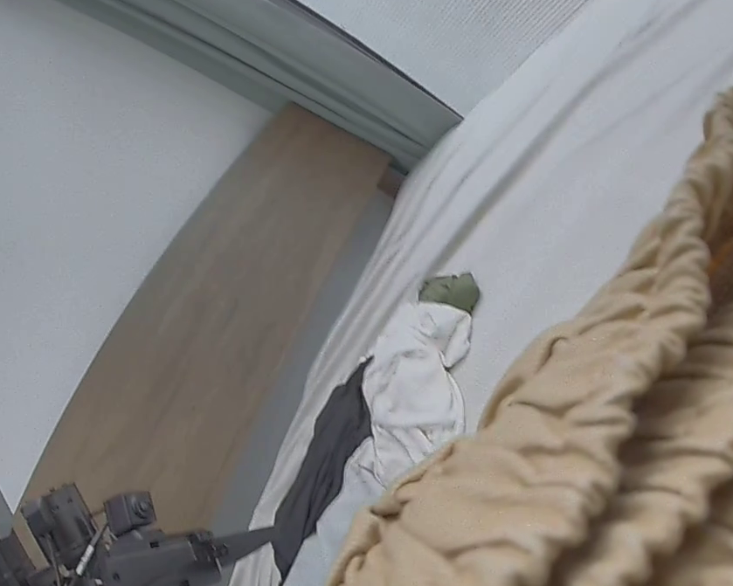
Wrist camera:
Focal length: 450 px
point (86, 229) or point (112, 33) nearer camera	Point (86, 229).
camera depth of point (468, 91)	133.7 cm.
point (342, 484)–point (468, 91) distance	122.0 cm.
depth at point (397, 379)	49.3 cm.
farther item, point (342, 484) vs point (363, 365)	Point (363, 365).
